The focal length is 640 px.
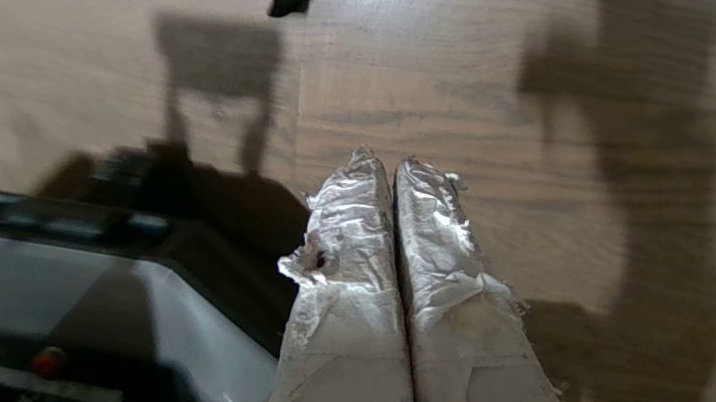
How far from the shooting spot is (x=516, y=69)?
0.631 m

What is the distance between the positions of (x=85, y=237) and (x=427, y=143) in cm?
34.7

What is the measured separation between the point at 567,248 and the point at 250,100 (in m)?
0.373

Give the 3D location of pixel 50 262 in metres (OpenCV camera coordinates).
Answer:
(-0.272, 0.055, 0.556)

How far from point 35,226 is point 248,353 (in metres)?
0.232

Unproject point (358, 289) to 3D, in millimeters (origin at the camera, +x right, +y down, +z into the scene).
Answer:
(0, 12, 84)

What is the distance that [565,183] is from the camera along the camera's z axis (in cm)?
66.7

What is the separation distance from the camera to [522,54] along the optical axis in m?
0.625

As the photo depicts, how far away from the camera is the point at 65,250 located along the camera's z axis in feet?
1.810

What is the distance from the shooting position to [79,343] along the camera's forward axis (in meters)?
0.583

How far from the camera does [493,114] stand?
65.2cm

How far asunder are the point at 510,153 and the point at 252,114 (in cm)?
27.4

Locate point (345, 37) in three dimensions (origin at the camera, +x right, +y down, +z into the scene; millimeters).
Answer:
(-14, -161, 646)

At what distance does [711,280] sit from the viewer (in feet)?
2.235

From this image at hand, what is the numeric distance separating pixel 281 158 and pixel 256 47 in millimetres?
122

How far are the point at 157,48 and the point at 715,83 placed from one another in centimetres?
54.9

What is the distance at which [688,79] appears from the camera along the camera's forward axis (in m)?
0.609

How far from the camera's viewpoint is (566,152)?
0.654 m
